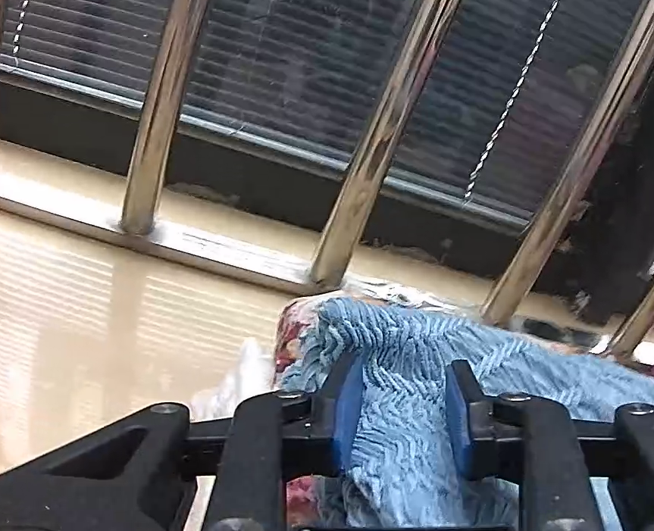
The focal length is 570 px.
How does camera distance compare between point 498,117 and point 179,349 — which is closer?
point 179,349

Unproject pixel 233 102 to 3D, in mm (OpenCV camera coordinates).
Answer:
(-61, -102, 347)

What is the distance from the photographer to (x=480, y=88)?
1.213 feet

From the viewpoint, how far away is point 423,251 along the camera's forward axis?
1.415 feet

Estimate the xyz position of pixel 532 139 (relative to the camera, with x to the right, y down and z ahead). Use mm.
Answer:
(149, -92, 386)

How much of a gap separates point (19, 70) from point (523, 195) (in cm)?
39.5

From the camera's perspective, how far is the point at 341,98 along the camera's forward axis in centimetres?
34.3

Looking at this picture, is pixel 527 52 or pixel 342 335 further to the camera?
pixel 527 52

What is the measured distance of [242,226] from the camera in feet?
1.284

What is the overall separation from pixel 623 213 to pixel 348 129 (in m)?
0.238

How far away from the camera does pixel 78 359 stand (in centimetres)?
25.5

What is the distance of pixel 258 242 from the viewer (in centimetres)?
38.4

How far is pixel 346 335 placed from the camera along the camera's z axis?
151mm

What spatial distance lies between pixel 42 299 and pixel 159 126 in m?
0.122

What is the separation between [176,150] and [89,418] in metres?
0.202

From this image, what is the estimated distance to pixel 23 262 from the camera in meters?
0.294

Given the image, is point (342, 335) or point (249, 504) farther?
point (342, 335)
